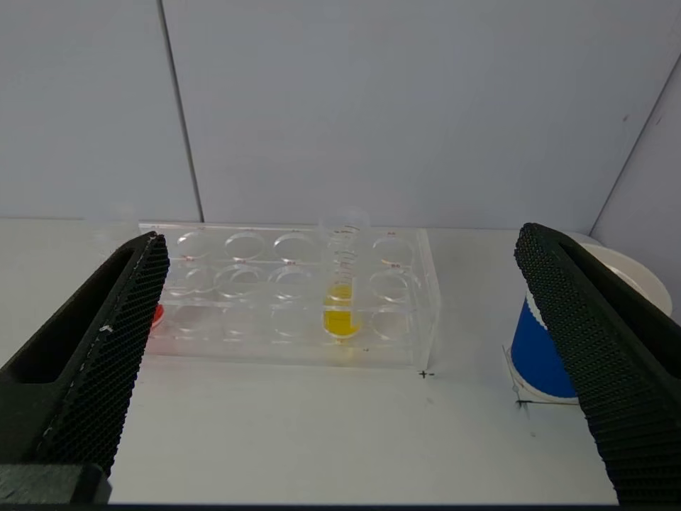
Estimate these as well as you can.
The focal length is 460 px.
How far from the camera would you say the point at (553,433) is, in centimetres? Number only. 31.5
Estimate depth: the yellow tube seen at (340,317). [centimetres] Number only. 32.1
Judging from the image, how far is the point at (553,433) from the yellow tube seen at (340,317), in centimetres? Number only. 16.1
